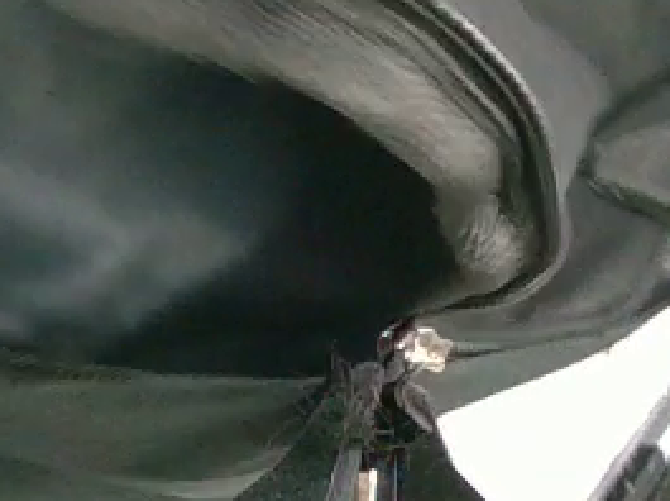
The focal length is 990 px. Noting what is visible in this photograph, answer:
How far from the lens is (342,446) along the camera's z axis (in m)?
0.11

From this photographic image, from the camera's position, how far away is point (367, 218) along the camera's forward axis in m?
0.20

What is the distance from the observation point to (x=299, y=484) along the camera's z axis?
0.332 ft

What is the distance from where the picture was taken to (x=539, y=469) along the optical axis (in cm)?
36.5
